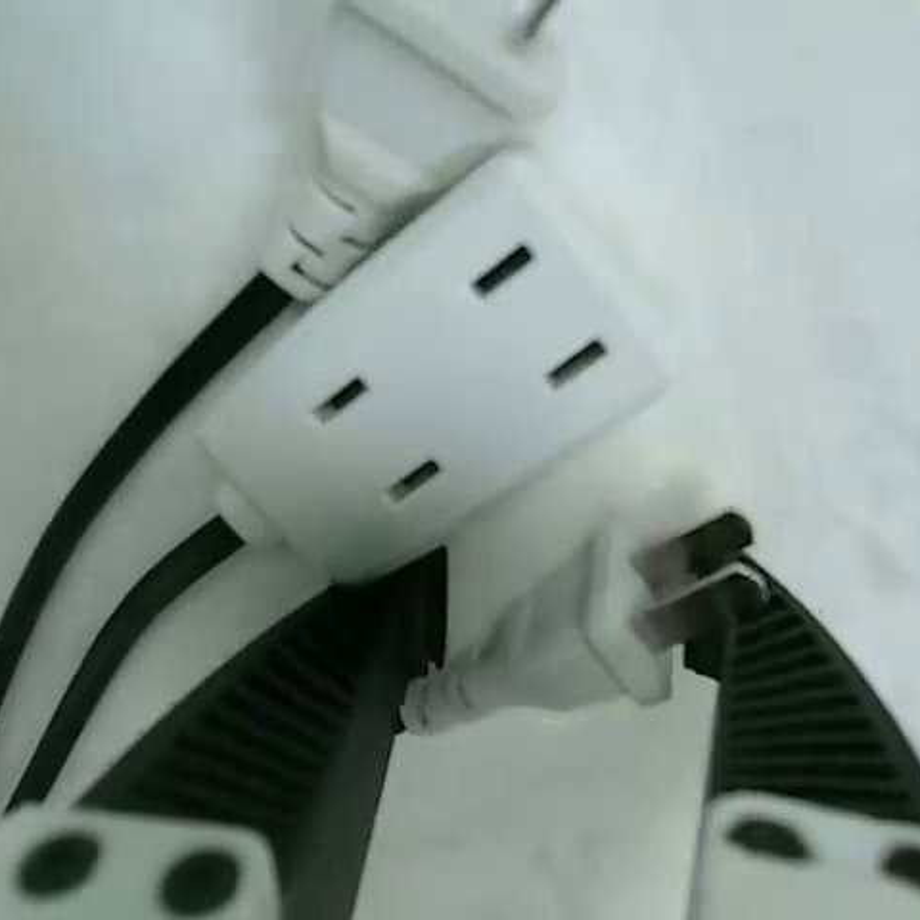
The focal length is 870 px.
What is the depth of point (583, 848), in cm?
14.2
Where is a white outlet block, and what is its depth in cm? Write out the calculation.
Position in the image: (491, 340)
Endpoints: (341, 285), (503, 489)
Size in pixels = √((503 - 341)² + (489 - 285)²) = 260 px
Physical size ≈ 3.2 cm
Distance from the camera = focal length × physical size / size in pixels = 870 × 3.2 / 260 = 10.7 cm
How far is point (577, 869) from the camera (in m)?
0.144
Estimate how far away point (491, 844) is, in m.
0.144
